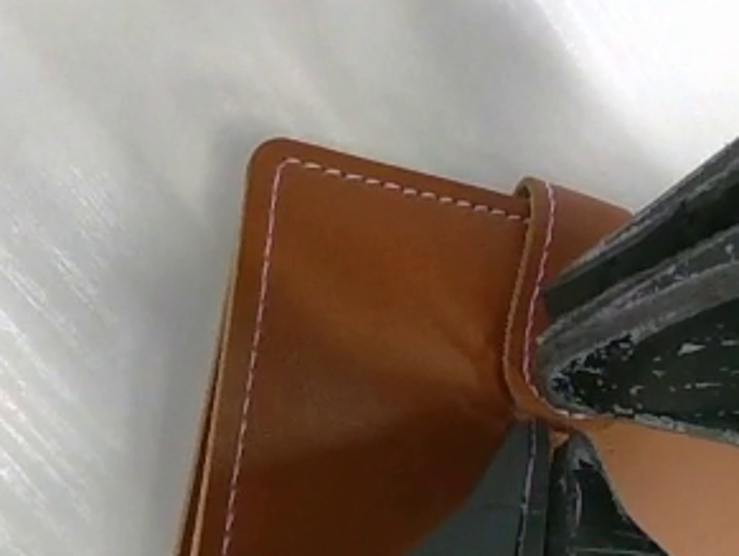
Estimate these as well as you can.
The point at (x=483, y=46) appears at a camera distance of 16 centimetres.
The 3D distance between the point at (x=483, y=46) and the point at (x=270, y=554) comes to 9 centimetres.
By my estimate, the point at (x=532, y=308) is 15 centimetres from the camera.
The distance between the lens and the point at (x=463, y=341) is 15 centimetres.
The estimated depth of the point at (x=229, y=82) from the camera is 15 centimetres.
The point at (x=463, y=341) and the point at (x=95, y=290) are 5 centimetres apart.
